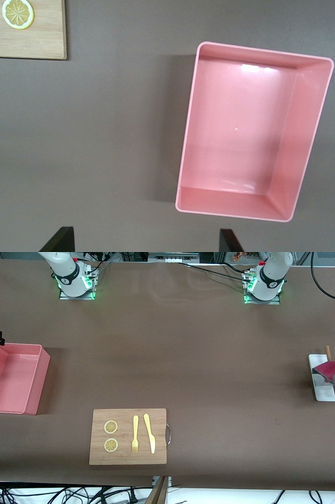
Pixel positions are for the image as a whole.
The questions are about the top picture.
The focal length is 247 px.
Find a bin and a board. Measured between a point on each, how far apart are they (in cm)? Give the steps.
Bin: pixel (309, 135), depth ≈ 46.8 cm
Board: pixel (35, 42), depth ≈ 49.7 cm
Offset in the image plane ≈ 57.2 cm
Depth offset = 49.7 - 46.8 = 2.9 cm
Distance = sqrt(offset in the image plane^2 + depth offset^2) = sqrt(57.2^2 + 2.9^2) = 57.3 cm
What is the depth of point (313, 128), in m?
0.460
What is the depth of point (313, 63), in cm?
45.8
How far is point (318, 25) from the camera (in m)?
0.496
